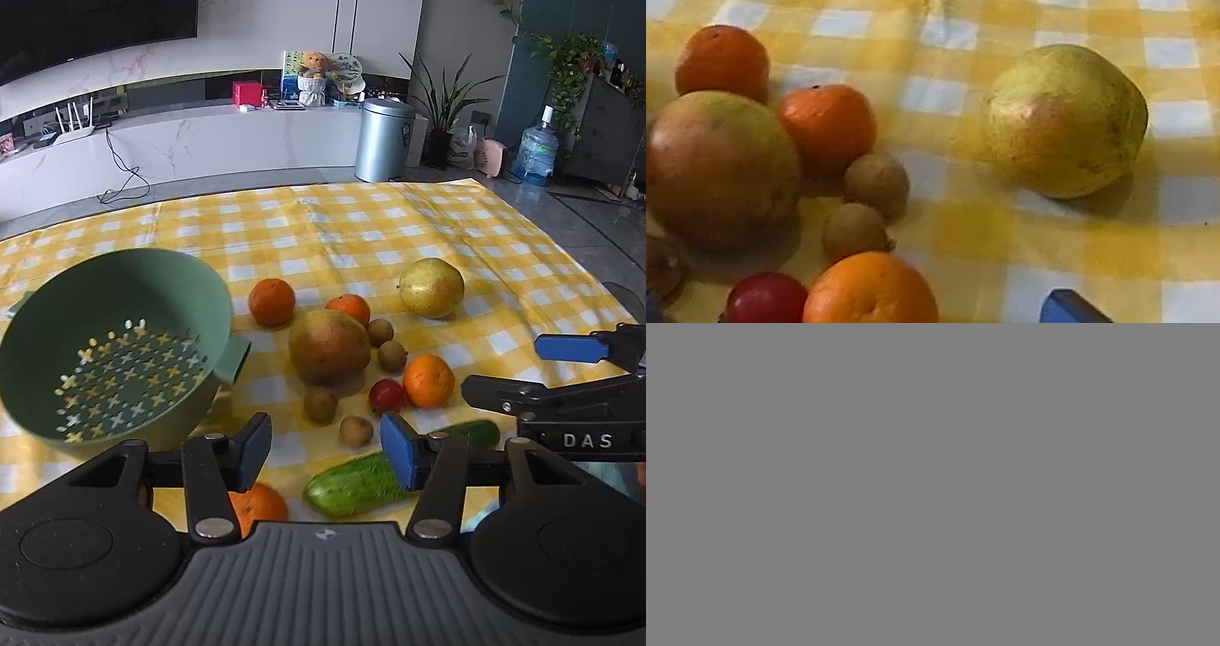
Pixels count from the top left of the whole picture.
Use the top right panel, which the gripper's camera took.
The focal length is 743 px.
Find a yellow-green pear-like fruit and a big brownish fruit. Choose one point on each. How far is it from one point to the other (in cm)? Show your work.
Yellow-green pear-like fruit: at (1064, 118), depth ≈ 27.9 cm
Big brownish fruit: at (717, 169), depth ≈ 27.0 cm
Difference across the image ≈ 13.3 cm
Depth difference = 27.9 - 27.0 = 0.9 cm
Total distance = √(difference across the image² + depth difference²) = √(13.3² + 0.9²) = 13.3 cm
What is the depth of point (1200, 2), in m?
0.416
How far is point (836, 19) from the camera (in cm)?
43.2
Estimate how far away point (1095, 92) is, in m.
0.279
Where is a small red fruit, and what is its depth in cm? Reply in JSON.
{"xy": [766, 313], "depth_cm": 25.5}
